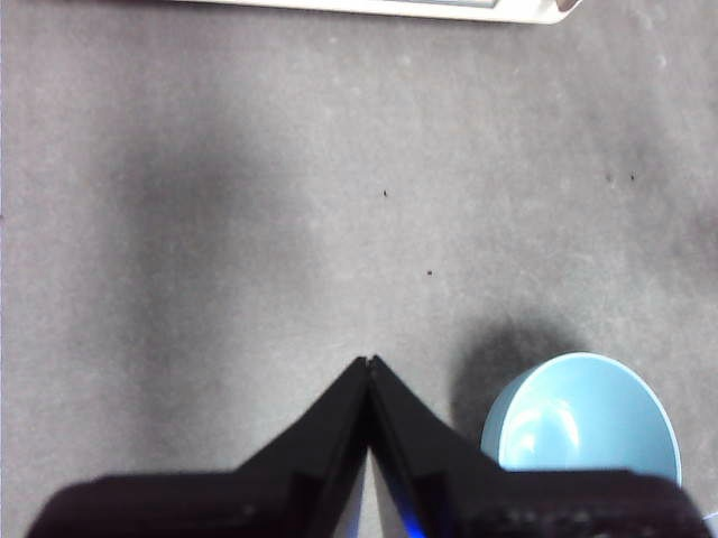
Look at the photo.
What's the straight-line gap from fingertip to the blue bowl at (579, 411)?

Distance is 26.3 centimeters.

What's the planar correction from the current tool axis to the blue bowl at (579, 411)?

The gripper should go 13.9 centimeters to the right and 13.5 centimeters down.

